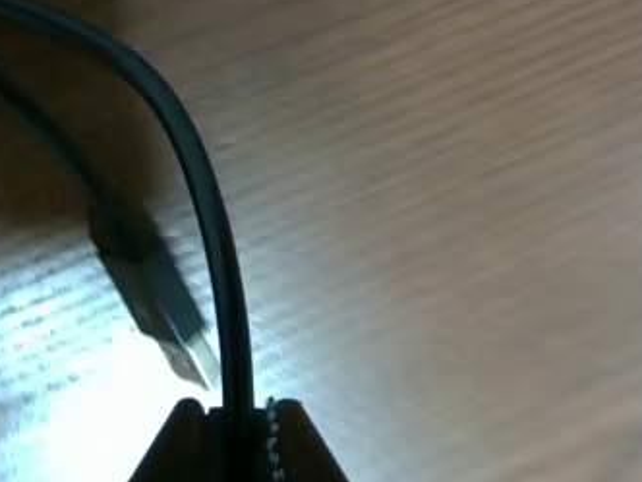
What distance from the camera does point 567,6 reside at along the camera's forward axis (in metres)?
0.140

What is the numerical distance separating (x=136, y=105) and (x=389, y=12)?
0.052 meters

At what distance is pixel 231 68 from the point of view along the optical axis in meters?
0.113

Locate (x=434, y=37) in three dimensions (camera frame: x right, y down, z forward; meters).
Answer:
(0.022, -0.041, 0.129)

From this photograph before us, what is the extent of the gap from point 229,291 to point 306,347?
0.129 feet

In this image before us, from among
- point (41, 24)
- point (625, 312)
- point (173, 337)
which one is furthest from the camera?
point (625, 312)

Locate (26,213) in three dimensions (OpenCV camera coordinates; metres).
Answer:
(-0.052, -0.005, 0.106)

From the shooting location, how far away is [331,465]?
0.244 feet

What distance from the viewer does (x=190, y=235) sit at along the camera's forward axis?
0.120m

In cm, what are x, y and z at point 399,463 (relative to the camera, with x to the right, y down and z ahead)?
(1.9, 5.7, 16.7)

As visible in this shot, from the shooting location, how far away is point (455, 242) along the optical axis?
14.9cm

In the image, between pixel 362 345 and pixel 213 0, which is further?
pixel 362 345

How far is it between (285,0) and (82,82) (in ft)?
0.129

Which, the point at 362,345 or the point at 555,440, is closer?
the point at 362,345

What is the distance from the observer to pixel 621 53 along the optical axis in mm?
151

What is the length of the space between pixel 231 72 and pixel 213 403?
0.069 m

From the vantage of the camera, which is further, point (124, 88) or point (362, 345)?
point (362, 345)

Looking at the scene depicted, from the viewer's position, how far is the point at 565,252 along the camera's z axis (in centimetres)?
16.5

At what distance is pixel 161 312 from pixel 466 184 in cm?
7.3

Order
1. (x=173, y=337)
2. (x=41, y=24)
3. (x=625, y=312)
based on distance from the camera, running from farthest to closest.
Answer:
1. (x=625, y=312)
2. (x=173, y=337)
3. (x=41, y=24)

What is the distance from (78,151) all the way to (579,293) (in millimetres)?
131

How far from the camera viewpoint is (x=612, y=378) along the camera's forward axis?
19.0 centimetres

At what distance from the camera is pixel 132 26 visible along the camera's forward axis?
103 millimetres
